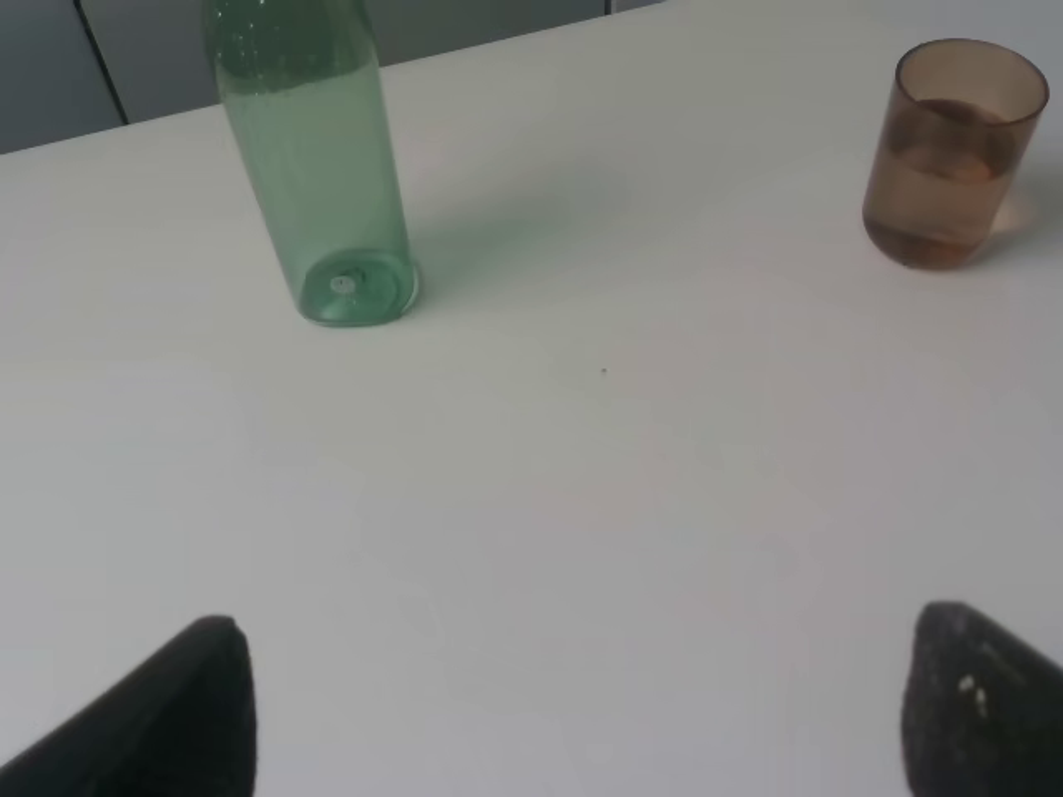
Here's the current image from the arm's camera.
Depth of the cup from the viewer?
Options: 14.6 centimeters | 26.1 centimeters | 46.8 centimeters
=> 46.8 centimeters
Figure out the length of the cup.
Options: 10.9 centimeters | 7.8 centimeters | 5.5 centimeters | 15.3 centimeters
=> 10.9 centimeters
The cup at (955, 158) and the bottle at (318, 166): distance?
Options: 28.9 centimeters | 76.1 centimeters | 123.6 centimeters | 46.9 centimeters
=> 28.9 centimeters
